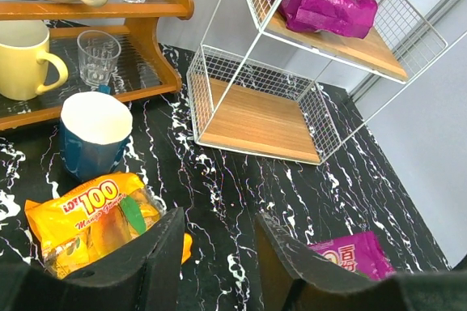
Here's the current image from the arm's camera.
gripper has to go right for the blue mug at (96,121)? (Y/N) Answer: N
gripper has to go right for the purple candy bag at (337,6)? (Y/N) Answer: Y
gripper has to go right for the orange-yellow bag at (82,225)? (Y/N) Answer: N
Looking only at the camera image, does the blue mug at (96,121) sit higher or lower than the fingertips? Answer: higher
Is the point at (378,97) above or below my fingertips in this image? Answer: above
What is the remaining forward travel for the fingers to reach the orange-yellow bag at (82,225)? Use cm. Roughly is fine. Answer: 11
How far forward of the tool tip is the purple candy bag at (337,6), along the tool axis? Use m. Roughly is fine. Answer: 0.35
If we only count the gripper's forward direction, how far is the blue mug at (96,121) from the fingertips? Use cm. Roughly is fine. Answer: 21
